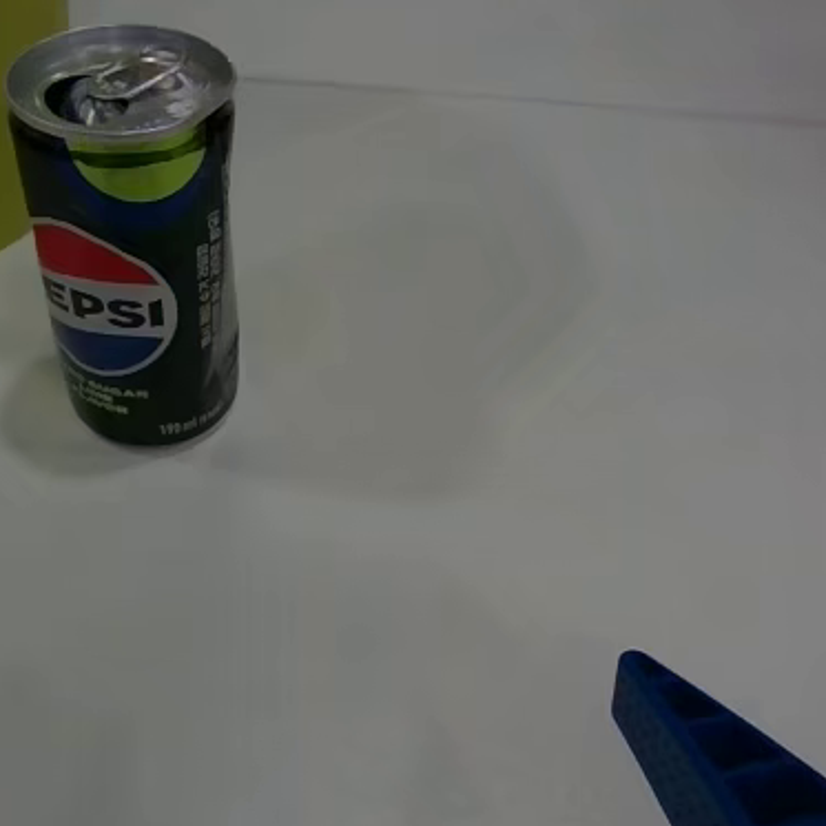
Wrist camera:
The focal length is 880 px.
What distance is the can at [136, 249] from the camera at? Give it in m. Around 0.202 metres.
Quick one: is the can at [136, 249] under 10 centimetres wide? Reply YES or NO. YES
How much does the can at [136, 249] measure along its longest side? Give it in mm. 112 millimetres end to end.
